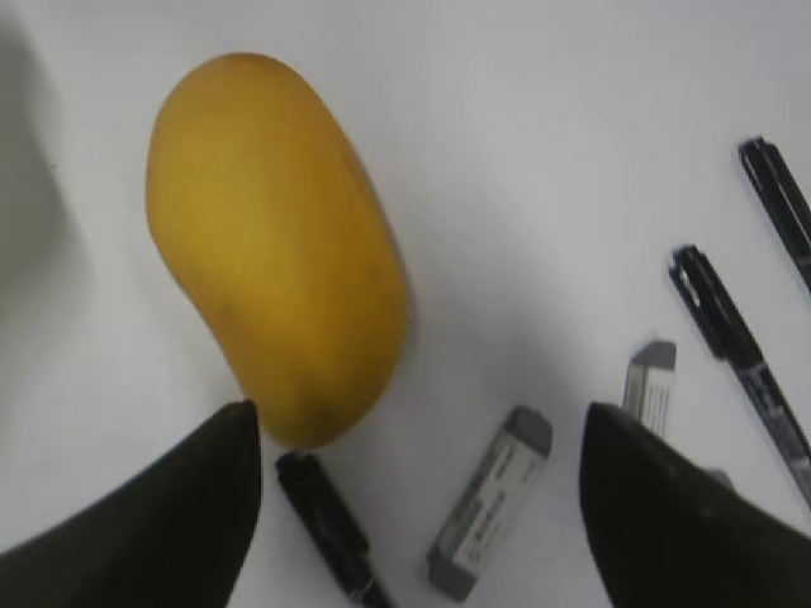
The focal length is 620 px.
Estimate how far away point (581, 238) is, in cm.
24.0
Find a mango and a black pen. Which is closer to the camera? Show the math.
Mango: at (269, 227), depth ≈ 17.4 cm
Black pen: at (342, 544), depth ≈ 21.2 cm
Depths: 17.4 < 21.2
Answer: mango
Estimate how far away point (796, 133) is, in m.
0.255
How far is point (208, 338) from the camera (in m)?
0.219
